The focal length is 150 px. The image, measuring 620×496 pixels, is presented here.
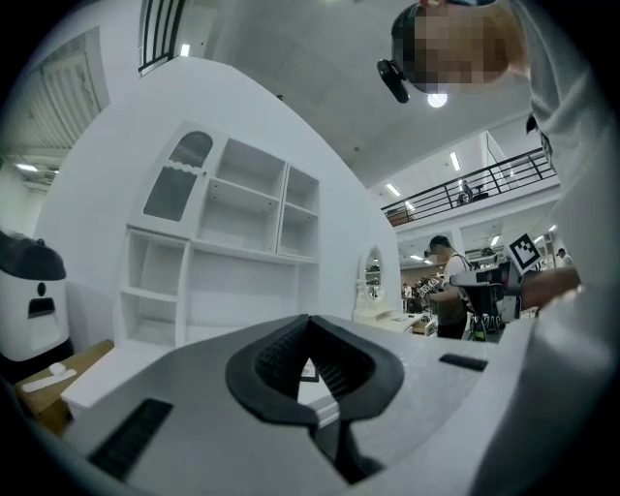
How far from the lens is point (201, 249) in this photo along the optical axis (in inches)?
27.20

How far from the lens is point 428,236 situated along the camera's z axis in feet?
11.440

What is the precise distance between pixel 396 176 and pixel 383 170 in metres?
0.685

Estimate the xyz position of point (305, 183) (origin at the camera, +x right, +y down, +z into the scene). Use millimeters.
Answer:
(-26, -486, 1071)

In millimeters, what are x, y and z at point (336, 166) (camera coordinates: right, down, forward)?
(343, -1004, 1668)

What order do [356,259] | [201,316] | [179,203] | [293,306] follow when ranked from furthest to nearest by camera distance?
[356,259] > [293,306] > [201,316] > [179,203]

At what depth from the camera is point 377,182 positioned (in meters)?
4.591

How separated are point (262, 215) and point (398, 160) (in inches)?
201.40

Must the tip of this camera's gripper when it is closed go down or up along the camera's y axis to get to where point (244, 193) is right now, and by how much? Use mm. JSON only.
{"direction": "up", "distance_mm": 341}

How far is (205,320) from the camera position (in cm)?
67.1

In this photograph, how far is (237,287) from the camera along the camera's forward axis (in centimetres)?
81.8

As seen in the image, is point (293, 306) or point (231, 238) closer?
point (231, 238)

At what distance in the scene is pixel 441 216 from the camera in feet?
10.089

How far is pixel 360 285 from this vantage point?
4.616 feet

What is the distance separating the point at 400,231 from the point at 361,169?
2.774 meters

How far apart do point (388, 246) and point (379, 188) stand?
164.18 inches

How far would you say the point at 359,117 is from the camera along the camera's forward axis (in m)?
3.511

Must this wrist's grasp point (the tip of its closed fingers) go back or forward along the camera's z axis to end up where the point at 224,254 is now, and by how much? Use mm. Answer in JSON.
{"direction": "forward", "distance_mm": 667}

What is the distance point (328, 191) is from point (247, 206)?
0.903 metres

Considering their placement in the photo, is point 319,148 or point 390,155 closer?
point 319,148

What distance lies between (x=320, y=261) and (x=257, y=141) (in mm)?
1108

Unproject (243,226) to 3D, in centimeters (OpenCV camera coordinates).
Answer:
(-41.8, -13.2, 88.6)

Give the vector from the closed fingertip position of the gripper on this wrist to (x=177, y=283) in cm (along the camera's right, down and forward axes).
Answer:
(-67.4, 13.3, 47.5)

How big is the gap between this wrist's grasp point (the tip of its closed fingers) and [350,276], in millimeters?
1371

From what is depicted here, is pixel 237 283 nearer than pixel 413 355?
No

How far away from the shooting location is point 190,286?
660mm

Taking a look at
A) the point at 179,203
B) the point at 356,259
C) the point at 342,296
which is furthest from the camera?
the point at 356,259
